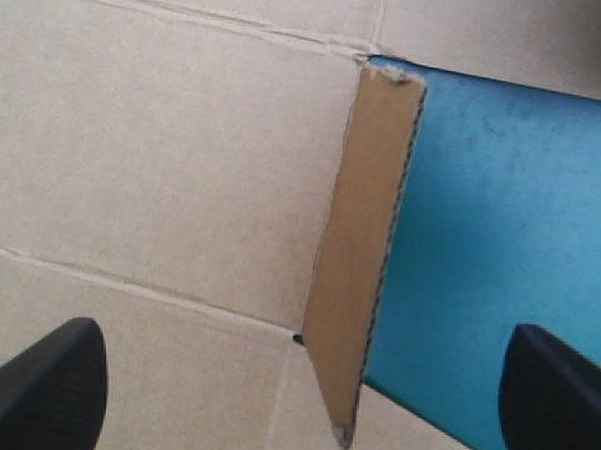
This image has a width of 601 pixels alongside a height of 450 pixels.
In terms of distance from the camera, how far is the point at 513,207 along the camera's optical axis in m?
0.207

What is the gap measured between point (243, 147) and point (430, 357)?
99 mm

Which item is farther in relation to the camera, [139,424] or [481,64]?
[139,424]

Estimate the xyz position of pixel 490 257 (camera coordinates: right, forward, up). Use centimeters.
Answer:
(6.5, 21.1, -1.1)

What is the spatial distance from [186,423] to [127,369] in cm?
3.0

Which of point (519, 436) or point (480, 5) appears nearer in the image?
point (519, 436)

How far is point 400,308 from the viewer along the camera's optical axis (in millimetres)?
218

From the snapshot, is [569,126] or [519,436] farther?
[569,126]

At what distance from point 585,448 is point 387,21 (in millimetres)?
152

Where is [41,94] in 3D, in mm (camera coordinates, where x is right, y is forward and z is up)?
(-96, 228, 49)

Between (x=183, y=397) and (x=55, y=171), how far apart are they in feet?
0.319

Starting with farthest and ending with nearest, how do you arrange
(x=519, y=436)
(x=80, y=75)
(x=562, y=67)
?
(x=80, y=75)
(x=562, y=67)
(x=519, y=436)

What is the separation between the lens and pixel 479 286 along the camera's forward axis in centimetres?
21.2

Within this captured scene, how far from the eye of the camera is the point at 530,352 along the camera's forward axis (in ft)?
0.359

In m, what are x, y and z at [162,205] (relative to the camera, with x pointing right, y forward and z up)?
(-0.051, 0.226, 0.007)

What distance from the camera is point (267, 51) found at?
8.37 inches

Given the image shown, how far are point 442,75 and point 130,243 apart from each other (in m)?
0.127

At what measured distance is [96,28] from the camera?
8.70 inches

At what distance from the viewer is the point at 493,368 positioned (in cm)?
21.5

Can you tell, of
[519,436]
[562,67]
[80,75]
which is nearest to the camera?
[519,436]

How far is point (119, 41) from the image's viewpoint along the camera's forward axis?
8.67 inches

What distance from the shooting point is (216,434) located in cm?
23.4

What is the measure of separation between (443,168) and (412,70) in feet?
0.114
